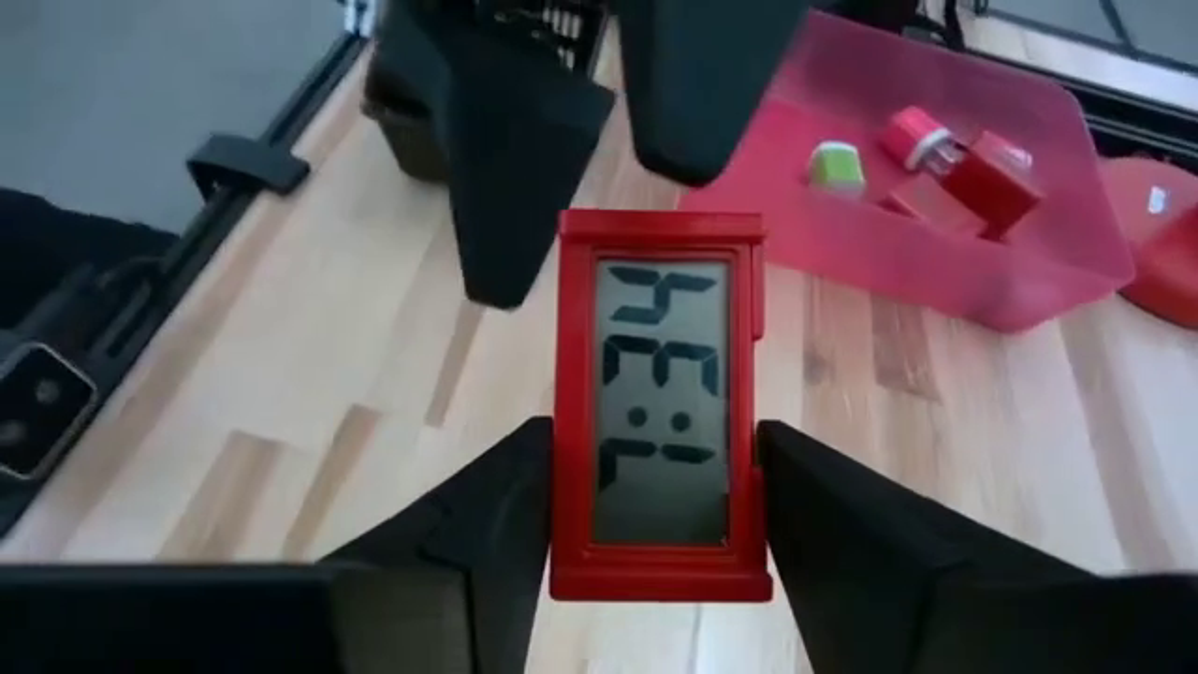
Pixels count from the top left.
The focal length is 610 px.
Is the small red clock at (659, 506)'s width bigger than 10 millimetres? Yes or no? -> yes
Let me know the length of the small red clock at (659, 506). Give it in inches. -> It's about 2.4 inches long.
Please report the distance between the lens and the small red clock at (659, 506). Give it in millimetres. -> I'd say 96 millimetres.
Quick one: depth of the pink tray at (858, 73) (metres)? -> About 0.450 metres.
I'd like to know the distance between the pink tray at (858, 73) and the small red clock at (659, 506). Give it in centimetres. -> Around 45.9 centimetres, point to point.
